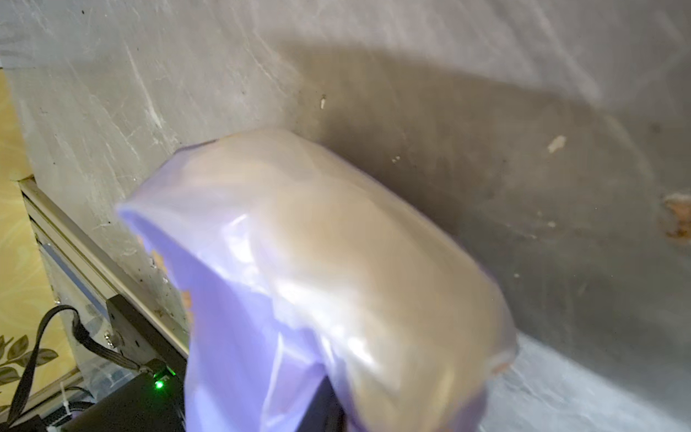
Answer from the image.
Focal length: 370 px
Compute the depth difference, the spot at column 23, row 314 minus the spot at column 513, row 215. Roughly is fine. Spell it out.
four hundred ten millimetres
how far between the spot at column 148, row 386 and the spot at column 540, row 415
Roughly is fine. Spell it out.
two hundred sixty-nine millimetres
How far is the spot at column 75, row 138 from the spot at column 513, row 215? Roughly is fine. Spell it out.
three hundred fifteen millimetres
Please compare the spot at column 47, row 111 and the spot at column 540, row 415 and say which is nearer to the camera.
the spot at column 540, row 415
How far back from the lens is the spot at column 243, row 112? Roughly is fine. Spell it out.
one hundred fifty-four millimetres
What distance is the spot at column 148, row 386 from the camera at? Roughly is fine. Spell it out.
two hundred eighty-seven millimetres
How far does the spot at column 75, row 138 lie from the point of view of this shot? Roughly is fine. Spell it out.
two hundred eighty-nine millimetres
